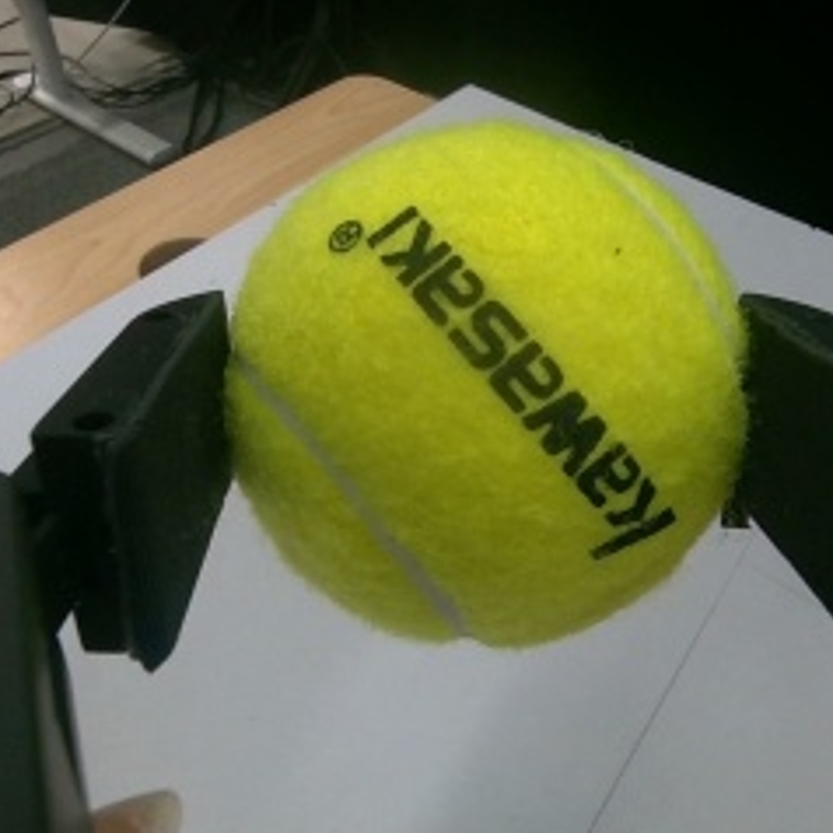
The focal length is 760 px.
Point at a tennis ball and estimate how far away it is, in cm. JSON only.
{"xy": [484, 400], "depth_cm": 8.8}
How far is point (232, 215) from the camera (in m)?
0.457
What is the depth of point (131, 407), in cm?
8.0
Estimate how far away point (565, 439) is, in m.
0.089
